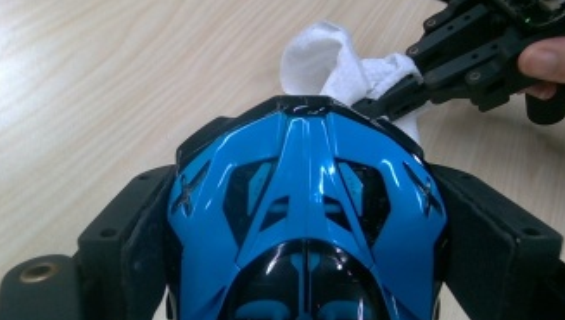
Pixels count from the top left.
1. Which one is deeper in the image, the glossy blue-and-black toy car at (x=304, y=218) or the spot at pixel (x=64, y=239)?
spot at pixel (x=64, y=239)
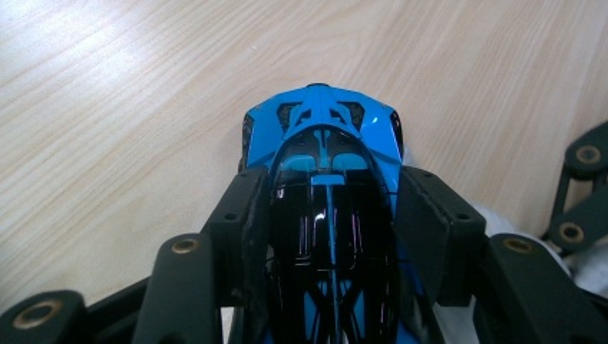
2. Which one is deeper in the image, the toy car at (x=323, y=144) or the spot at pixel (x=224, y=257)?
toy car at (x=323, y=144)
